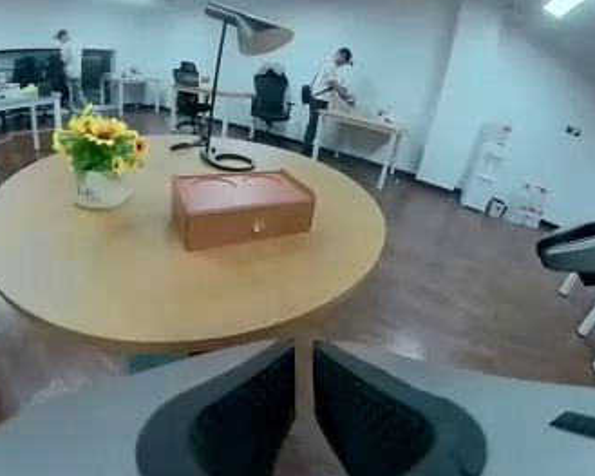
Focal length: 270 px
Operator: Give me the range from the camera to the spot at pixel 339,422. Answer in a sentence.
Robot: The spot at pixel 339,422 sits 3.8 in from the camera.
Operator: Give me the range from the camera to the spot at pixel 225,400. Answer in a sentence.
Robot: The spot at pixel 225,400 sits 2.7 in from the camera.
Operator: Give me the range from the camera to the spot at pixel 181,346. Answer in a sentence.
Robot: The spot at pixel 181,346 sits 13.6 in from the camera.
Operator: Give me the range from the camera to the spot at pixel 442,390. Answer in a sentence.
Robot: The spot at pixel 442,390 sits 2.6 in from the camera.
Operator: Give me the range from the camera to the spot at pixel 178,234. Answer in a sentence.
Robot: The spot at pixel 178,234 sits 21.5 in from the camera.
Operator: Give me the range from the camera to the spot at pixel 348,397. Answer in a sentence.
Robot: The spot at pixel 348,397 sits 3.5 in from the camera.
